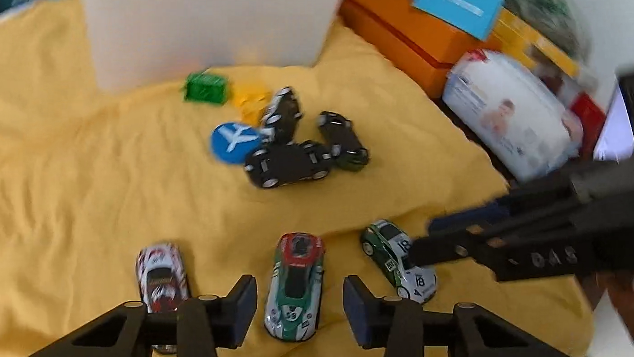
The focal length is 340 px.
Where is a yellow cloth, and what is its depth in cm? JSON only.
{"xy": [51, 156], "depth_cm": 20.3}
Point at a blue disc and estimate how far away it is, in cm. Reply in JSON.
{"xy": [234, 140], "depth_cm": 24.4}
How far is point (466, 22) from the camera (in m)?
0.31
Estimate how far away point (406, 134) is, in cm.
30.0
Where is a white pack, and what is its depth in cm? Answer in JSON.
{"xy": [513, 116], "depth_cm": 30.4}
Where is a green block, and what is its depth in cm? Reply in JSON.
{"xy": [205, 89], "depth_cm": 26.9}
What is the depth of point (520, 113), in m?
0.29
